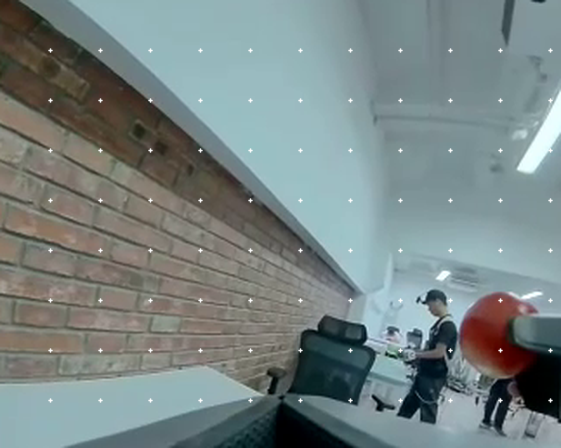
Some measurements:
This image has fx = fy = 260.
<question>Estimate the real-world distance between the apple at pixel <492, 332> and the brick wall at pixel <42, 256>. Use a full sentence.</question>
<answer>A straight line from the apple at pixel <492, 332> to the brick wall at pixel <42, 256> would be 0.70 metres long.</answer>
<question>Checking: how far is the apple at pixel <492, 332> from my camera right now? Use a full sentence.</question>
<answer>The apple at pixel <492, 332> appears at a camera distance of 0.18 metres.</answer>
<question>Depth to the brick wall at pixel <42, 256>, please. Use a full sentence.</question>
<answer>The camera sees the brick wall at pixel <42, 256> at a depth of 0.41 metres.</answer>
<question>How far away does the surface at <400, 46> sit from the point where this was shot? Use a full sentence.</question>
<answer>The photo places the surface at <400, 46> at a depth of 1.86 metres.</answer>
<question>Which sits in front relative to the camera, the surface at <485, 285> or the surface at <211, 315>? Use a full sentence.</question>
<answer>Weighing the surface at <485, 285> against the surface at <211, 315> for camera distance, the nearer is the surface at <211, 315>.</answer>
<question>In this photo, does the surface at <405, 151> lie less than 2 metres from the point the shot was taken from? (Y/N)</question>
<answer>N</answer>
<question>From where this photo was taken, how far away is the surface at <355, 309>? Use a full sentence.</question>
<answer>In camera coordinates, the surface at <355, 309> has a depth of 3.18 metres.</answer>
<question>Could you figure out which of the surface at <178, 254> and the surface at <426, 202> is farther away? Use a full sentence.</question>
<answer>As for the surface at <178, 254> and the surface at <426, 202>, the farther away is the surface at <426, 202>.</answer>
